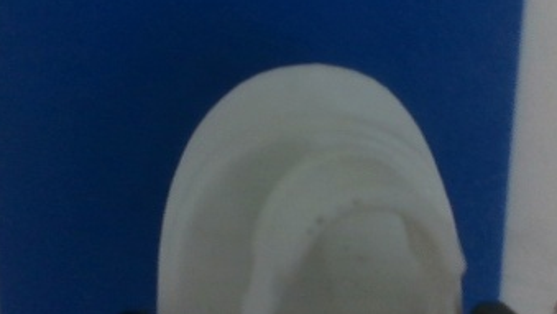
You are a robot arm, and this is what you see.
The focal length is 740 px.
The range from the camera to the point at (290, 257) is 11.4 cm.
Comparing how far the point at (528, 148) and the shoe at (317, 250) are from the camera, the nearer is the shoe at (317, 250).
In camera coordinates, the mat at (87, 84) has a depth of 13.3 cm.
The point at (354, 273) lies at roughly 11.4 cm from the camera.
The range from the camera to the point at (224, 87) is 13.3 cm.
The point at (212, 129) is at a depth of 13.3 cm.
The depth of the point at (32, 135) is 13.6 cm.
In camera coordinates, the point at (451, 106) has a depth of 13.2 cm.
